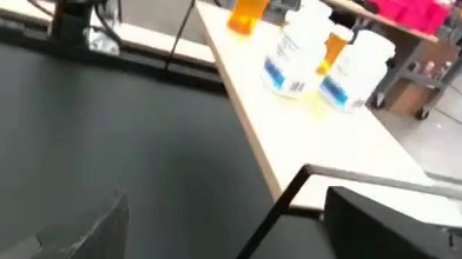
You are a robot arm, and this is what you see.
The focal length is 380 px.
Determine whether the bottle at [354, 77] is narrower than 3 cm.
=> no
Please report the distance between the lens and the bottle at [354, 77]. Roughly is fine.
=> Close to 0.42 m.
